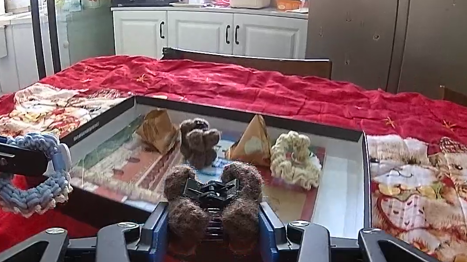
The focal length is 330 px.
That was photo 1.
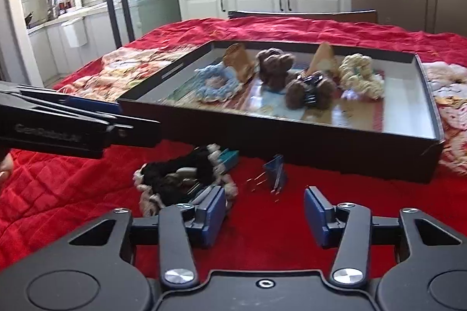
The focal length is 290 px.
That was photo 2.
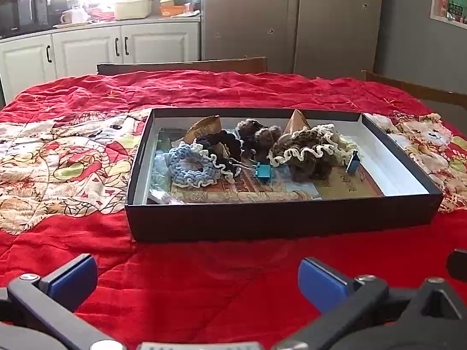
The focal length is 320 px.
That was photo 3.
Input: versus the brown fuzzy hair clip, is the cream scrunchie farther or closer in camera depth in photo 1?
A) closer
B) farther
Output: B) farther
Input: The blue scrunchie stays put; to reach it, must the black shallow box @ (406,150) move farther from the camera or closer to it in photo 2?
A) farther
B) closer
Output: A) farther
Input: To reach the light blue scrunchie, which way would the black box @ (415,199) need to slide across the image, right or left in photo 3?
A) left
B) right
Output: A) left
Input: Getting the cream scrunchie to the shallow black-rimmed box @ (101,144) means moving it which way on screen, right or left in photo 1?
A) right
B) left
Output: B) left
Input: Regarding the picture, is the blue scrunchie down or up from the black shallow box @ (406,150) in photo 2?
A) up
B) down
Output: A) up
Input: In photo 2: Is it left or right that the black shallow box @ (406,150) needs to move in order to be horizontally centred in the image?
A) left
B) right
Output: A) left
